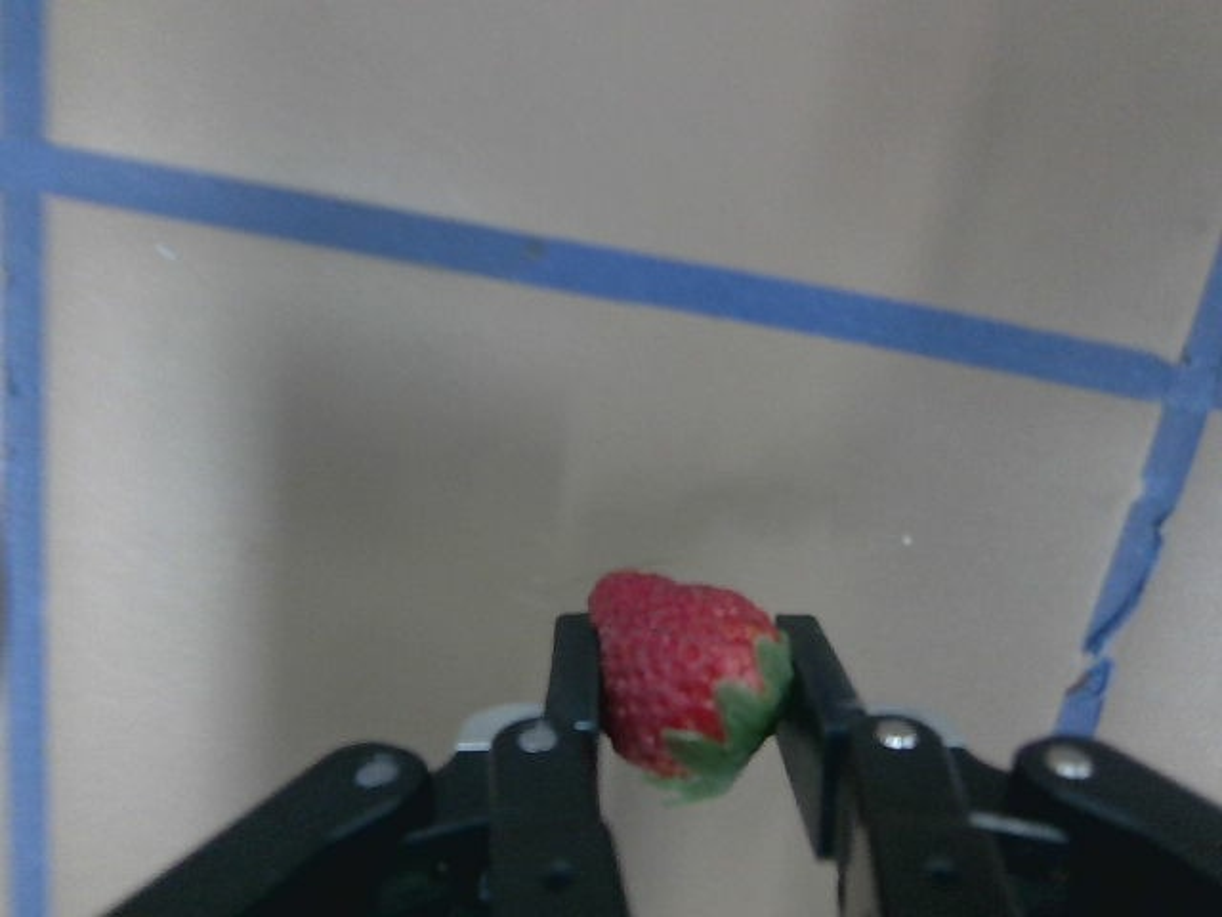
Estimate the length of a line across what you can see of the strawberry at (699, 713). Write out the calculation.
Physical size ≈ 3.3 cm
Edge pixels: (683, 586), (710, 794)
Size in pixels = √((710 − 683)² + (794 − 586)²) = 210 px
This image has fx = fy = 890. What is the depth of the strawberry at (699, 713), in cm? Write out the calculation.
Distance = focal length × physical size ÷ size in pixels = 890 × 3.3 ÷ 210 = 14.0 cm
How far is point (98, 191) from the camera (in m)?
0.174
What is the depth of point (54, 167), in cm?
17.3
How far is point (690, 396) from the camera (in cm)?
18.5
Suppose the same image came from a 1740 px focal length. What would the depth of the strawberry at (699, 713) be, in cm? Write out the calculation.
Distance = focal length × physical size ÷ size in pixels = 1740 × 3.3 ÷ 210 = 27.3 cm
